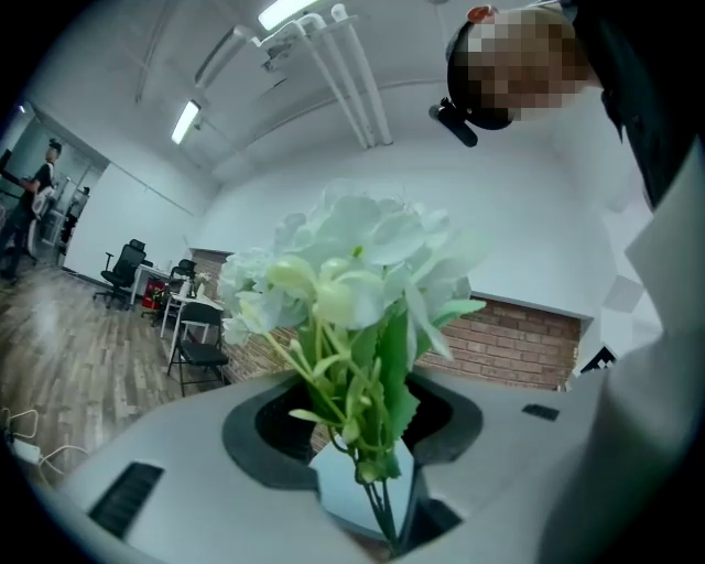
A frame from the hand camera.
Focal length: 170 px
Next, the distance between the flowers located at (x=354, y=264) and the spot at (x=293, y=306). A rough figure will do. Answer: Approx. 38 mm
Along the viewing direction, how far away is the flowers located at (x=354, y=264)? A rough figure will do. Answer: Approx. 83 mm
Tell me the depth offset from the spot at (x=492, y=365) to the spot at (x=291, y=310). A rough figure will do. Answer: Approx. -644 mm
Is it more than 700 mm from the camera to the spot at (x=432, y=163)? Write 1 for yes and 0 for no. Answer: 1
